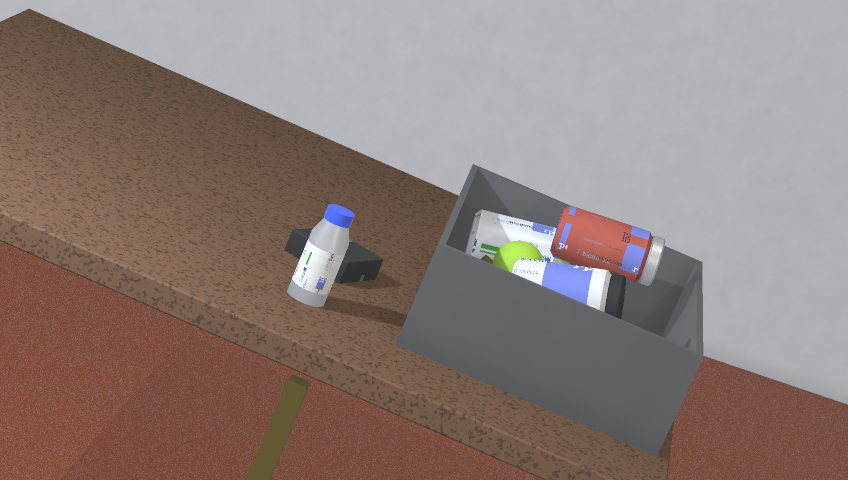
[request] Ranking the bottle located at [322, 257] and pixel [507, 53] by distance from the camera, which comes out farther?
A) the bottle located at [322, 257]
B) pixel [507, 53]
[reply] B) pixel [507, 53]
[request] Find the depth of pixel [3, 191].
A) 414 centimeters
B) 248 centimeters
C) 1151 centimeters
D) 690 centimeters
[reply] B) 248 centimeters
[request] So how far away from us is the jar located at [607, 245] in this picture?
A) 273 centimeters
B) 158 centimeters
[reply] A) 273 centimeters
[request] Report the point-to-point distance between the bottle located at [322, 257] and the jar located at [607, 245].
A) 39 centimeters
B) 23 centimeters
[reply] A) 39 centimeters
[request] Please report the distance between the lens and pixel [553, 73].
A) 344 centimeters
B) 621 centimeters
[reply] B) 621 centimeters
